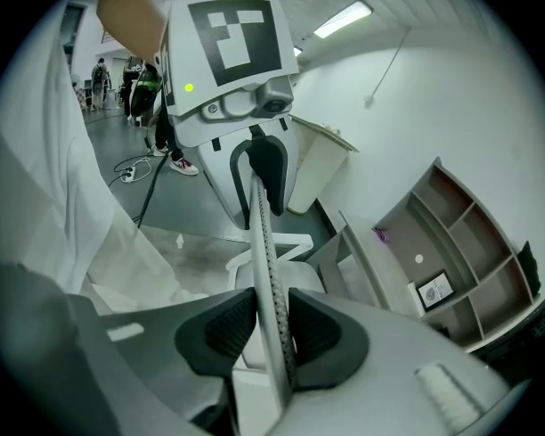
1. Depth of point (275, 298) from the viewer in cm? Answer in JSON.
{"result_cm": 8.4}
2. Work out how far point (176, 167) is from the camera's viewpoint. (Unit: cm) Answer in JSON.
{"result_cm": 107.6}
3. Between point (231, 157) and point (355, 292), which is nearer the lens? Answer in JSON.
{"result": "point (231, 157)"}
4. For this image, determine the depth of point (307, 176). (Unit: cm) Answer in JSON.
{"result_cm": 110.1}
